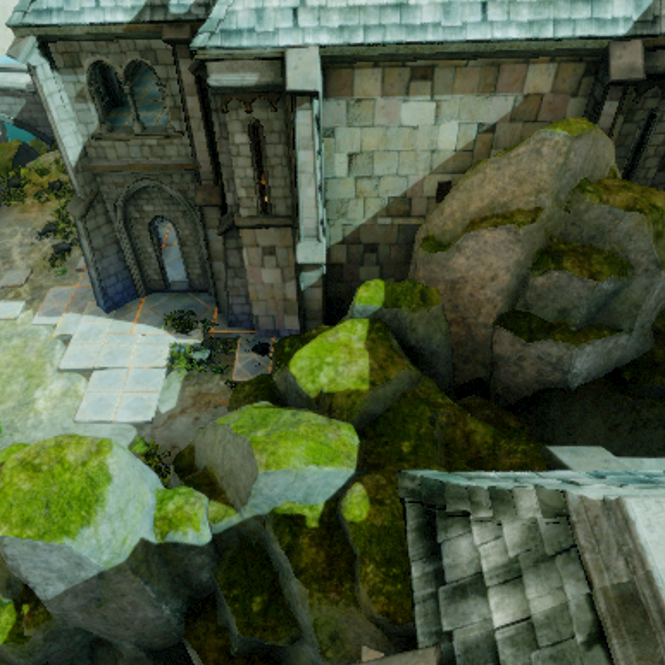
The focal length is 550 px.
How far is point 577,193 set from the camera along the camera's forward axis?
1256 cm

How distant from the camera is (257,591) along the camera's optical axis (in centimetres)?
933

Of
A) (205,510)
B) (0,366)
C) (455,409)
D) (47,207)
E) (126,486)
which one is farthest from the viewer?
(47,207)

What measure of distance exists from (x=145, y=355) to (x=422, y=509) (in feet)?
47.3

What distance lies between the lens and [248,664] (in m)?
9.27

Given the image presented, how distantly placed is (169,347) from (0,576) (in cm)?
959

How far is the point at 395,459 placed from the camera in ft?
34.4

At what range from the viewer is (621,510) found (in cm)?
384

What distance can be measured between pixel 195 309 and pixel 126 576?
12.2 meters

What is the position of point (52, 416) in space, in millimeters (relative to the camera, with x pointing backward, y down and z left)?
(-16310, 2589, 8469)

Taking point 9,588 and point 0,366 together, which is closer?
point 9,588

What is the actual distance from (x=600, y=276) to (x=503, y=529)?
9.18 meters

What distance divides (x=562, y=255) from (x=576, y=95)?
13.3 ft

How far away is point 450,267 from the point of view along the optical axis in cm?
1354

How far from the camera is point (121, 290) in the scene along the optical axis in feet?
64.6

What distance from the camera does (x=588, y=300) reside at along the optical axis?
40.9 feet

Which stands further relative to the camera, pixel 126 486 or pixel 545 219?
pixel 545 219

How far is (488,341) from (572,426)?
2897mm

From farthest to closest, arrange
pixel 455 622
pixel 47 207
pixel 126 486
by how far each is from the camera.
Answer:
1. pixel 47 207
2. pixel 126 486
3. pixel 455 622

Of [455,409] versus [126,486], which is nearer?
[126,486]

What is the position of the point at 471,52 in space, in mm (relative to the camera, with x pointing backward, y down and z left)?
(-13119, -5949, -3006)

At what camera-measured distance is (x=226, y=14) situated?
12946mm

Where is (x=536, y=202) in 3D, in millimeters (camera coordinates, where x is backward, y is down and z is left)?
(-12586, -2705, -4413)
